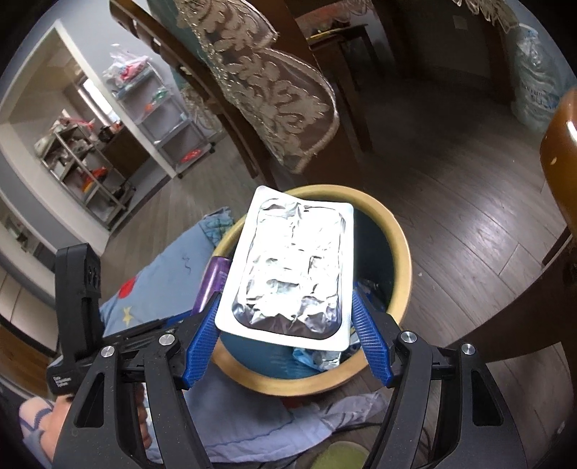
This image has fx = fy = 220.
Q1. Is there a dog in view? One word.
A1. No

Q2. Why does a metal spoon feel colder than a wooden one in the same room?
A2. Metal conducts heat away from your hand faster than wood does.

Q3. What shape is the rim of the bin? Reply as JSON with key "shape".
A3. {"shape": "round"}

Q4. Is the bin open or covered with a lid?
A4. Open, with no lid

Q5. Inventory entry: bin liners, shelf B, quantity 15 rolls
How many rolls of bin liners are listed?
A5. The entry lists 15 rolls of bin liners.

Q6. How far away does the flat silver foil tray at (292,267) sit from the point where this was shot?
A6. 0.116 m

